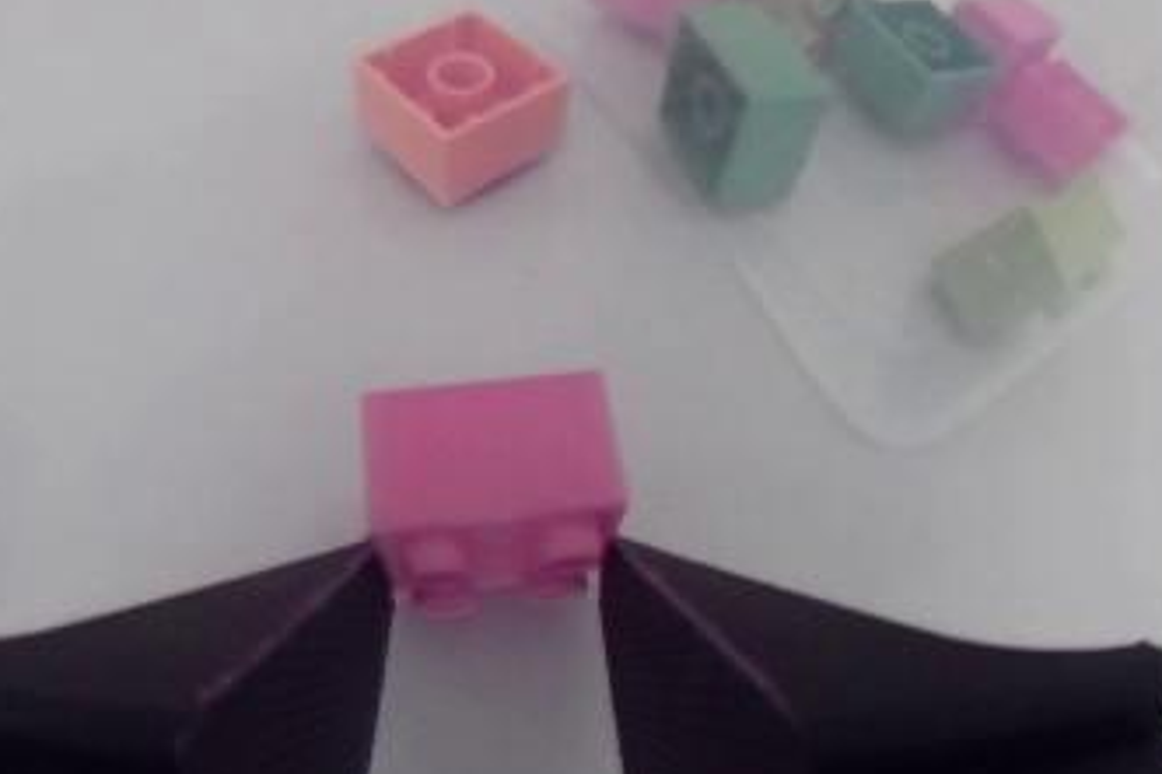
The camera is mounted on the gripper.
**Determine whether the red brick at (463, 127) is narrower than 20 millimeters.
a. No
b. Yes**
a.

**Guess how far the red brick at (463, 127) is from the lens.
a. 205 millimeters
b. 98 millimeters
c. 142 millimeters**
c.

